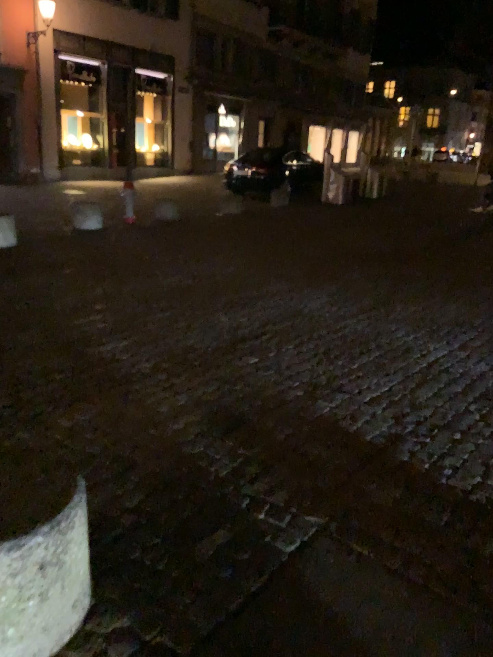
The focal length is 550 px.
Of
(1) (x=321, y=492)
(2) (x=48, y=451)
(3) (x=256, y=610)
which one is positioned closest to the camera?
(3) (x=256, y=610)

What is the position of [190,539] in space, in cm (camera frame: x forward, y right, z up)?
(196, -20, -77)

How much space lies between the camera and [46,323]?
413cm

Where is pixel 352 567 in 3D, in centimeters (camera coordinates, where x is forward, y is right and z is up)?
(188, 36, -84)

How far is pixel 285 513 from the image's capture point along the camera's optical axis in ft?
6.99

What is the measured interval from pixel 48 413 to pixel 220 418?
2.84ft

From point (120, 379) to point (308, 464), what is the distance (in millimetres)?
1306

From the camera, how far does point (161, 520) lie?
2.05 m

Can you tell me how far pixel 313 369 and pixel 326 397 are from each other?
15.8 inches

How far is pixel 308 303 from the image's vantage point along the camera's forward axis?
16.1 feet

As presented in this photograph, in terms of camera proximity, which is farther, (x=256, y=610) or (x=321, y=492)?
(x=321, y=492)

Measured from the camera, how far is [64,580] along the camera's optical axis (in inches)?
59.5

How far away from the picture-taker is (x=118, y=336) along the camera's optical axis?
3.94m

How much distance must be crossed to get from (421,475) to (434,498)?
16cm

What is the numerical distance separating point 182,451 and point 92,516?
22.1 inches

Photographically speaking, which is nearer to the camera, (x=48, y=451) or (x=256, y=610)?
(x=256, y=610)

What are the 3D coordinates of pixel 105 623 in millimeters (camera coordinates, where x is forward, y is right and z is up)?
(1611, -410, -884)

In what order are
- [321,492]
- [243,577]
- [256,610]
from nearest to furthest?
[256,610], [243,577], [321,492]

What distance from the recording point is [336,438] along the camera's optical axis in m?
2.69

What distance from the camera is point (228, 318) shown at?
4414 millimetres

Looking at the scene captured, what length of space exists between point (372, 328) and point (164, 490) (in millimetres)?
2547

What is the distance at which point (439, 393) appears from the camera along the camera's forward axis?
3.24 metres
